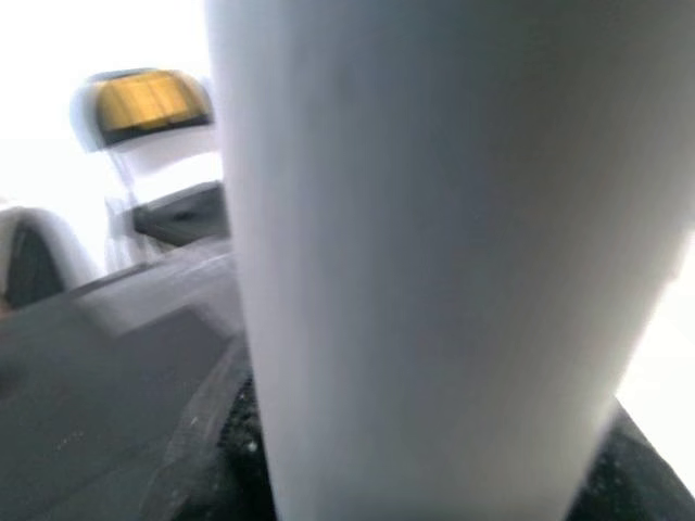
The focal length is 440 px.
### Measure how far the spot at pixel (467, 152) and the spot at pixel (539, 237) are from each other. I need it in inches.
0.5

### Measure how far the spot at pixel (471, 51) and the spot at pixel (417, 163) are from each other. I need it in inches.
0.4

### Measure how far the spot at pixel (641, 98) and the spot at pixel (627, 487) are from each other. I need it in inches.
2.1

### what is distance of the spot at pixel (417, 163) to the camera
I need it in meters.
0.041

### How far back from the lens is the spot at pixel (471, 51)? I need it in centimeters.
3.6

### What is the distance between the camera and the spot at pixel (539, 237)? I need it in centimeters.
4.3

